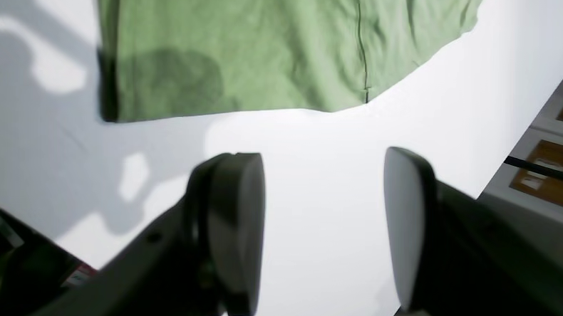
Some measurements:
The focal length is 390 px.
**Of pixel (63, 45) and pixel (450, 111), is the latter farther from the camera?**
Yes.

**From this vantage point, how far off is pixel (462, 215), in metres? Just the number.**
0.078

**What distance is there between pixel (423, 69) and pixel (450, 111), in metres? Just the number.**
0.104

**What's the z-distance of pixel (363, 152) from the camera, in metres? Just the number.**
0.357

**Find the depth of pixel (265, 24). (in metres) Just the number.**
0.239

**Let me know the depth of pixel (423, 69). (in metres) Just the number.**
0.370

